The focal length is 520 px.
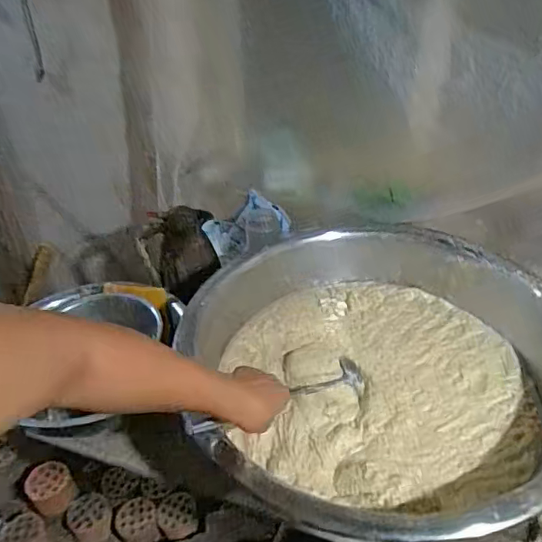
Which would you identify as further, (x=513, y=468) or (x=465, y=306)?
(x=465, y=306)

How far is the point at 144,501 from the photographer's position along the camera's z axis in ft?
4.390

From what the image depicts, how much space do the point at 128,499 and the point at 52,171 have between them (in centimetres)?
86.1

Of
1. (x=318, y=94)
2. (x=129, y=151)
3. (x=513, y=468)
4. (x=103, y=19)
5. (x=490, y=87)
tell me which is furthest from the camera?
(x=129, y=151)

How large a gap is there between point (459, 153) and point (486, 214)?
0.607ft

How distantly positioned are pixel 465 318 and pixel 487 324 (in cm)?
4.0

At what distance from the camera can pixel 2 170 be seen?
4.676 ft

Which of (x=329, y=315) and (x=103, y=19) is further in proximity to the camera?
(x=103, y=19)

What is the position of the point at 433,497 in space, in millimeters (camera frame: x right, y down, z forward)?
(209, 288, 647)

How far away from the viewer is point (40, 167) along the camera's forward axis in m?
1.403

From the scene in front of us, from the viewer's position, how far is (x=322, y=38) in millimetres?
882

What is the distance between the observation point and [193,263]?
1055 mm

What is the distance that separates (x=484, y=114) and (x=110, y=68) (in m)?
0.816

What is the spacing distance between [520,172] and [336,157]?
38.3cm

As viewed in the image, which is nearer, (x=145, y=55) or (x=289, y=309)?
(x=289, y=309)

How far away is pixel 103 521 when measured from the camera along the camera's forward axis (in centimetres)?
133.8

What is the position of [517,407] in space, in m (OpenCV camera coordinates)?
(0.372, 0.204, 0.752)

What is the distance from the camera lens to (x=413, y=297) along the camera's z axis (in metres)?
0.967

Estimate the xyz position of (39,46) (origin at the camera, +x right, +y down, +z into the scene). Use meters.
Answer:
(-0.516, -0.507, 1.206)

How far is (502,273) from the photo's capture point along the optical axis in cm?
87.4

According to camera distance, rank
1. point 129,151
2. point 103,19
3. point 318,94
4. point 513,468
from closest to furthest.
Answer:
1. point 513,468
2. point 318,94
3. point 103,19
4. point 129,151

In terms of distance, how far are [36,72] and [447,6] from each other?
946 millimetres

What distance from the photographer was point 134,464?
822mm
